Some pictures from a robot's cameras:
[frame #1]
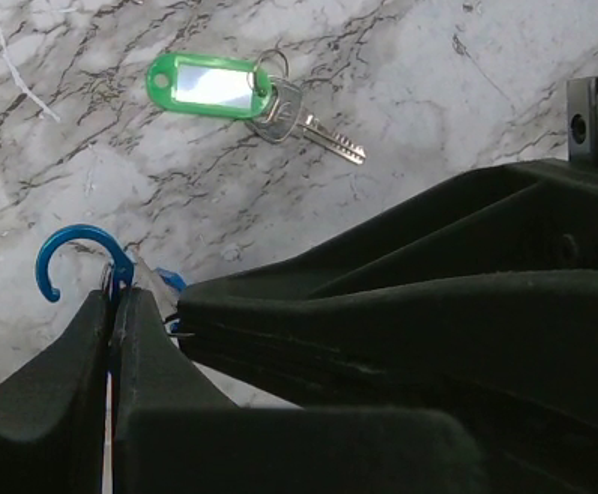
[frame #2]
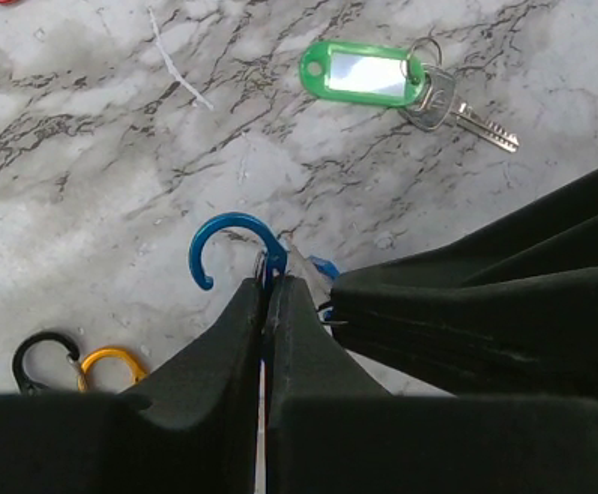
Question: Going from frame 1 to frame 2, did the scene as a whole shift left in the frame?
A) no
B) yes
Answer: A

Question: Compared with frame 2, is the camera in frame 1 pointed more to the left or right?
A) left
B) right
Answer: B

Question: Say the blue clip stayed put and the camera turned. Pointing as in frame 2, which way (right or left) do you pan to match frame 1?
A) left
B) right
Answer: B

